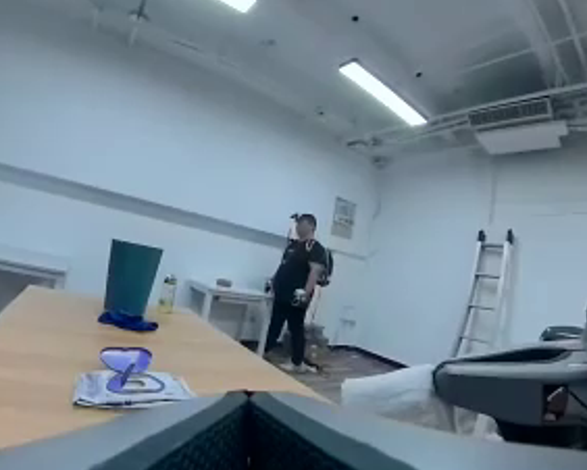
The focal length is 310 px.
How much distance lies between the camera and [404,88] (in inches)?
133.11

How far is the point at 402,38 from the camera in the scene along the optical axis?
274.0 cm

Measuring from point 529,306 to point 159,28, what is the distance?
4.688 metres

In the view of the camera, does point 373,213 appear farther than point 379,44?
Yes

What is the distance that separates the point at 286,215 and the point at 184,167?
141.9cm

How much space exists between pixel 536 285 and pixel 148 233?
416.7cm

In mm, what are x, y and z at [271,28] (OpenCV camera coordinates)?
(-164, -2045, 2765)

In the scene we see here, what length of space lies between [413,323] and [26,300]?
412.2cm

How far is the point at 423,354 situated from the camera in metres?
3.762

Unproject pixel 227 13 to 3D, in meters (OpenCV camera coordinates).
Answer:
(-0.564, -2.124, 2.576)

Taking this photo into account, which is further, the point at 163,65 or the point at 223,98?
the point at 223,98

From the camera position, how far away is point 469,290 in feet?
11.270

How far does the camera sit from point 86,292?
2.620 meters

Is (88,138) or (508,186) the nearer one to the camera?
(88,138)

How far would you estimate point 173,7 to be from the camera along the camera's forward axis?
2.467 meters

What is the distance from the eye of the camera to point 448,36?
2581 mm

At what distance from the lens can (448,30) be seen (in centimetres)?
251.3

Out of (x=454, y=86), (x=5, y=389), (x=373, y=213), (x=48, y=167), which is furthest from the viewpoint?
(x=373, y=213)

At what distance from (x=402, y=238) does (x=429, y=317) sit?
3.874 feet

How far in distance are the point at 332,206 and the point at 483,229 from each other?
1.984m

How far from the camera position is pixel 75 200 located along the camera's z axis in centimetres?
255.2

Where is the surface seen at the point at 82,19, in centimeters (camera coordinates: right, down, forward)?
(-205.0, -221.8, 234.5)

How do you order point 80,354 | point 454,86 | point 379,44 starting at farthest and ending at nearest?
point 454,86 → point 379,44 → point 80,354
